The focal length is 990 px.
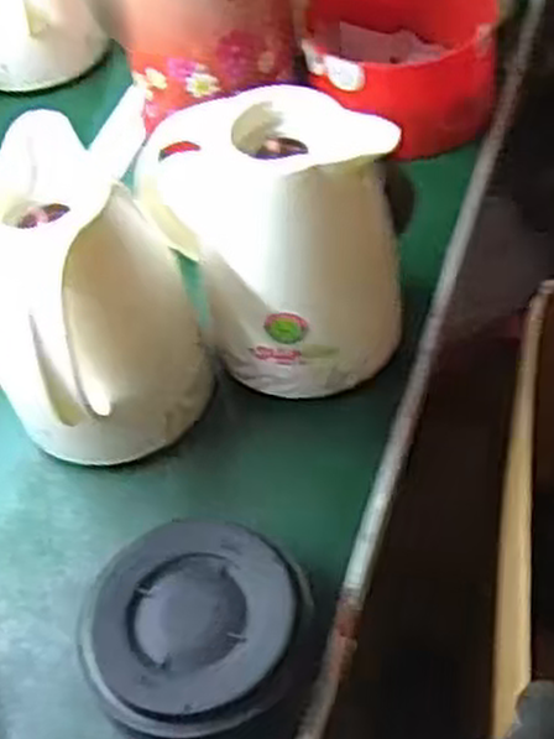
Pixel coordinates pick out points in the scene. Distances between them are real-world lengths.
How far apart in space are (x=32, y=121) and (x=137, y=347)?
159mm

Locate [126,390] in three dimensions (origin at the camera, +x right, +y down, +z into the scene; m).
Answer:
(-0.099, 0.014, 0.660)

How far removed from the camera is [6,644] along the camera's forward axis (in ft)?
2.053

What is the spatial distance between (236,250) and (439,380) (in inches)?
21.86

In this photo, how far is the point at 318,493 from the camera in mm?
717

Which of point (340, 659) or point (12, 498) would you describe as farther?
point (12, 498)

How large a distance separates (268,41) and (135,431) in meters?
0.381

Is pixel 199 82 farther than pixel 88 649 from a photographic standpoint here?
Yes

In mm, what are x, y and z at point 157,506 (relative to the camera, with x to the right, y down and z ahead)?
(-84, 97, 703)

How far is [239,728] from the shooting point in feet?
1.852

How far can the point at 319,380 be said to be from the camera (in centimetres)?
70.6

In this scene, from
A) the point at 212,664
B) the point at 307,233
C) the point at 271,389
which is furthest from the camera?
the point at 271,389

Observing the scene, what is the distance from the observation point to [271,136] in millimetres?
646

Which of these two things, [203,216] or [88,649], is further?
[203,216]

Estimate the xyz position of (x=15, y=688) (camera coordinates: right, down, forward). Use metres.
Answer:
(-0.158, 0.194, 0.606)

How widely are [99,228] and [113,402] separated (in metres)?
0.118

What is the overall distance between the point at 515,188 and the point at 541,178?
45 millimetres

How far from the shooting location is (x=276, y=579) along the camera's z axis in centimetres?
59.3

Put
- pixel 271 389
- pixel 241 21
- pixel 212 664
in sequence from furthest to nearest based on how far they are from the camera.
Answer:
pixel 241 21, pixel 271 389, pixel 212 664

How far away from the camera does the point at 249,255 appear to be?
25.31 inches

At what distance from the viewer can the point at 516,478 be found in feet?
2.331

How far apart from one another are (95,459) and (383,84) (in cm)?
39.9

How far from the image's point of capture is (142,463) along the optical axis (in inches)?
28.40
